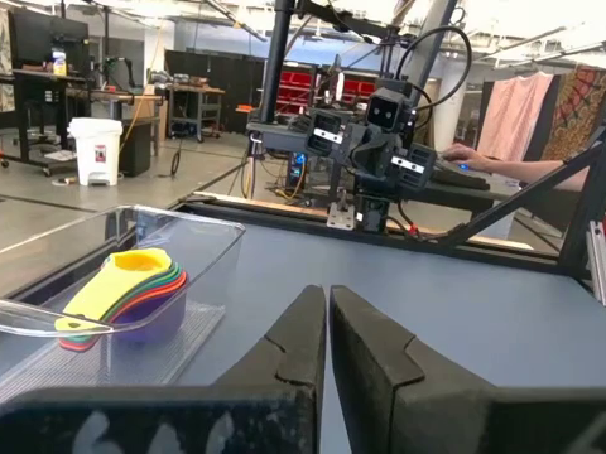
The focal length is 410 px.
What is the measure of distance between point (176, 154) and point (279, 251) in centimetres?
499.9

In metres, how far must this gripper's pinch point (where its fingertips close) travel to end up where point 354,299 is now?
0.02

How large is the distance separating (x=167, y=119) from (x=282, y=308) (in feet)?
18.66

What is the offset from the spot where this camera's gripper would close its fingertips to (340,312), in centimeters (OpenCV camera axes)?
(0.1, -0.2, -2.1)

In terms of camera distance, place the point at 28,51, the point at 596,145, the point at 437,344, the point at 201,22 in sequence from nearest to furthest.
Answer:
1. the point at 437,344
2. the point at 596,145
3. the point at 28,51
4. the point at 201,22

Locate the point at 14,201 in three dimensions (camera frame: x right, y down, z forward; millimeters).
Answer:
(-2348, -211, 3228)

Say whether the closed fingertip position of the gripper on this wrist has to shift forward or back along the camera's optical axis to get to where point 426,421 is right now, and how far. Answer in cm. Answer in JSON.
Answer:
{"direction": "back", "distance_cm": 6.1}

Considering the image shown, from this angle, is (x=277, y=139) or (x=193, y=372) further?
(x=277, y=139)

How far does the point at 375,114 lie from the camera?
0.59 meters

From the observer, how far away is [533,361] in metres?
0.46

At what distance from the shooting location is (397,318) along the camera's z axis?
0.51 m

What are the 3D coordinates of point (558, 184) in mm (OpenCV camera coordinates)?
(449, -74, 728)

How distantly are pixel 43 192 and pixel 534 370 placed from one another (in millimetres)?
4030

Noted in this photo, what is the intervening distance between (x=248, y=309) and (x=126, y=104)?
494.5 cm

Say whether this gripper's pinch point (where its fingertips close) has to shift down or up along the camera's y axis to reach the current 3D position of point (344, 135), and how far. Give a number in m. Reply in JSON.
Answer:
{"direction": "up", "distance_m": 0.153}

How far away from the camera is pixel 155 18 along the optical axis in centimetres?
503.7

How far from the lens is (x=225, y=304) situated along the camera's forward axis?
480 millimetres

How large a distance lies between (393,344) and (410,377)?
0.01 m

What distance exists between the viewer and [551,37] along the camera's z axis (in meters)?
4.53

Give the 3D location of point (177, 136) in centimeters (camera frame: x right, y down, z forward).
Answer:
(-180.8, -129.6, 583.1)

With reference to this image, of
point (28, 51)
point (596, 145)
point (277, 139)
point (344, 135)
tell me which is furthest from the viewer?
point (28, 51)

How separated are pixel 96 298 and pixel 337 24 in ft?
3.93

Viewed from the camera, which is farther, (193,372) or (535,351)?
(535,351)

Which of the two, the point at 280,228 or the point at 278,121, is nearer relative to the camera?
the point at 280,228

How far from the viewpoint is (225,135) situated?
567.1 cm

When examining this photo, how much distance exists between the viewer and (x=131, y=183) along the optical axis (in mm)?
4169

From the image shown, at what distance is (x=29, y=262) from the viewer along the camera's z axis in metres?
0.37
